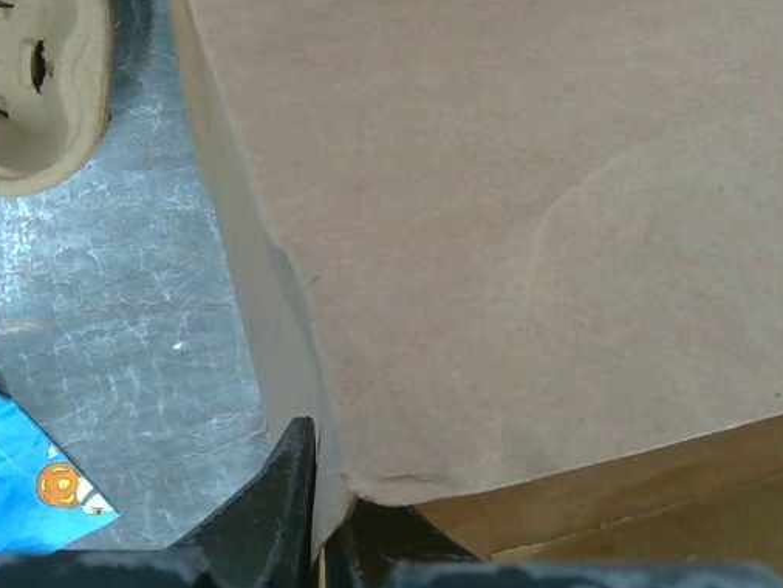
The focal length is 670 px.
jaw tip to the brown paper bag at pixel (587, 203) distance ... 8 centimetres
